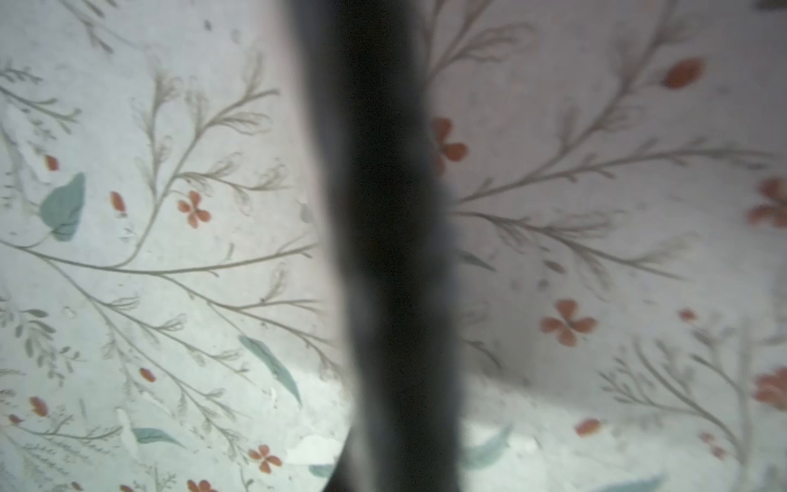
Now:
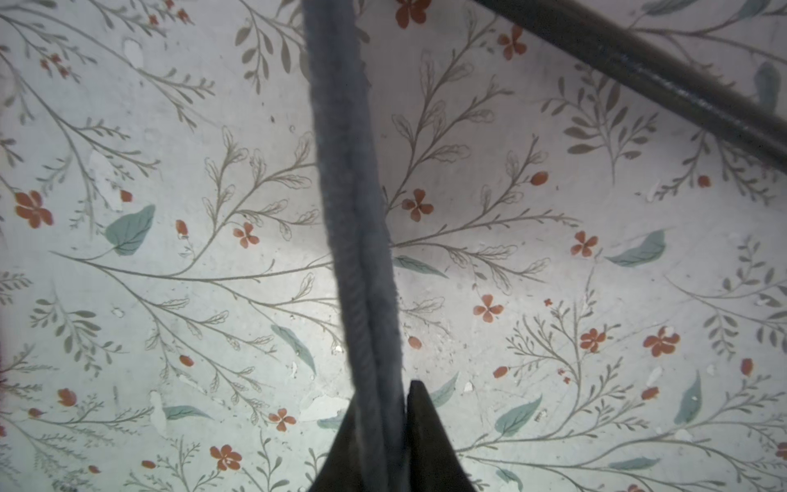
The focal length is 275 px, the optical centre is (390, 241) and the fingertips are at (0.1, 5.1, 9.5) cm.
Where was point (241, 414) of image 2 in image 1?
[216, 446]
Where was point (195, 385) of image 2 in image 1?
[160, 405]
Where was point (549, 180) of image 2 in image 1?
[705, 75]
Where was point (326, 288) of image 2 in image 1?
[306, 285]
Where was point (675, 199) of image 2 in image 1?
out of view
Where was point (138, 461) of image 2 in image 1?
[116, 484]
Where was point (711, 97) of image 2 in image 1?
out of view
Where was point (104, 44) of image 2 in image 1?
out of view
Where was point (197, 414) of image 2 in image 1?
[168, 440]
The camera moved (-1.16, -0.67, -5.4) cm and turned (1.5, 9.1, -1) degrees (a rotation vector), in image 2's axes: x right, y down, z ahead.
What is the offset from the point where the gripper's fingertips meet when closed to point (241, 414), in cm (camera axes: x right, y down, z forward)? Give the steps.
In image 1: (216, 446)
Lens distortion: small
Corrected for the turn = (216, 446) rotated by (-1.5, -9.1, 1) degrees = (138, 481)
Shift in x = 138 - 241 = -103 px
Pixels from centre = 138 - 390 = -252 px
Depth = (focal length × move right - pixels from centre × move ahead) / shift = (275 × (-1.16) - (-252) × (-5.4)) / (-103) = (-319 - 1360.8) / (-103) = -1679.8 / (-103) = 16.3 cm
Right of the camera ≈ -8.9 cm
Down from the camera ≈ 9.6 cm
Offset = (right, down, depth) - fingertips = (-8.9, 9.6, 16.3) - (0.1, 5.1, 9.5) = (-9.0, 4.5, 6.8) cm
Between the fingers? no
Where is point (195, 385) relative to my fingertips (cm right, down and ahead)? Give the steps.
In image 1: (160, 405)
Lens distortion: small
Corrected for the turn = (160, 405) rotated by (-1.5, -9.1, 1) degrees = (64, 439)
Shift in x = 64 - 195 = -131 px
Pixels from centre = 64 - 390 = -326 px
Depth = (focal length × move right - pixels from centre × move ahead) / shift = (275 × (-1.16) - (-326) × (-5.4)) / (-131) = (-319 - 1760.4) / (-131) = -2079.4 / (-131) = 15.9 cm
Right of the camera ≈ -11.3 cm
Down from the camera ≈ 7.8 cm
Offset = (right, down, depth) - fingertips = (-11.3, 7.8, 15.9) - (0.1, 5.1, 9.5) = (-11.4, 2.7, 6.4) cm
Between the fingers? no
